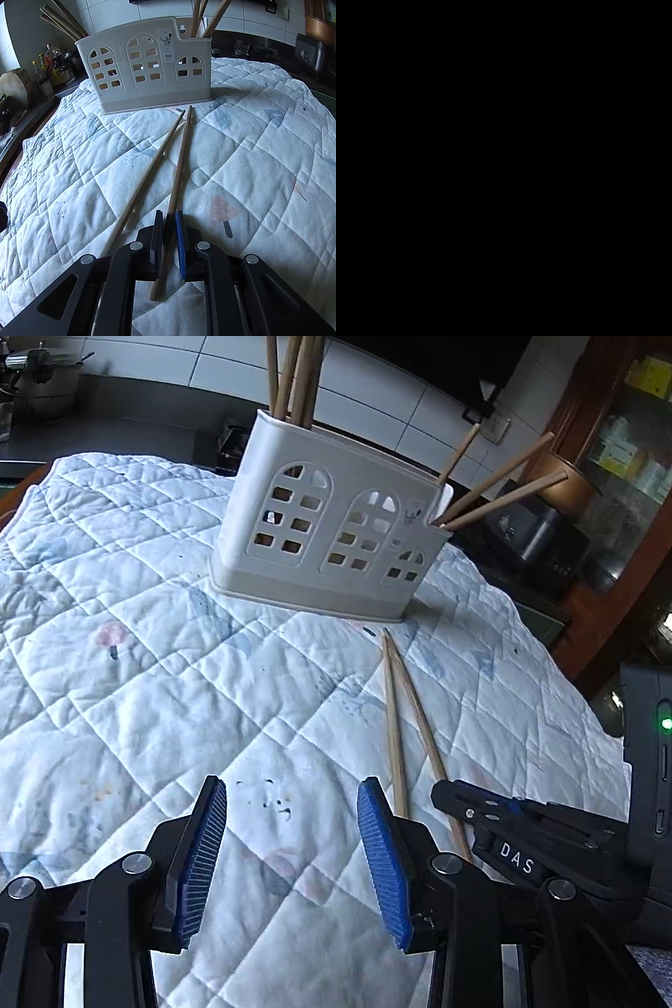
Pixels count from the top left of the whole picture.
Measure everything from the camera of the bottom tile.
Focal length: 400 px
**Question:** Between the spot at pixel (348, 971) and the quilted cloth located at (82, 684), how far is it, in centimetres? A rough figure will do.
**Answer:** ~20 cm

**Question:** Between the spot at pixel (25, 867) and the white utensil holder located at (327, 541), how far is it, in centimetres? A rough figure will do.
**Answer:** ~29 cm

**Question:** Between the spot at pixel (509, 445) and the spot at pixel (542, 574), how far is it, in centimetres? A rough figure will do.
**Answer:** ~57 cm

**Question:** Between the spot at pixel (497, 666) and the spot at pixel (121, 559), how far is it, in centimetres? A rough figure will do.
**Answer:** ~40 cm

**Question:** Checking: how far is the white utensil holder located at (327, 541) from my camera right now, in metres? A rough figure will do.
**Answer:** The camera is 0.30 m from the white utensil holder located at (327, 541).

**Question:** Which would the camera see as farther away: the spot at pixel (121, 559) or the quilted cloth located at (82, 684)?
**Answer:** The spot at pixel (121, 559) is the farther one.

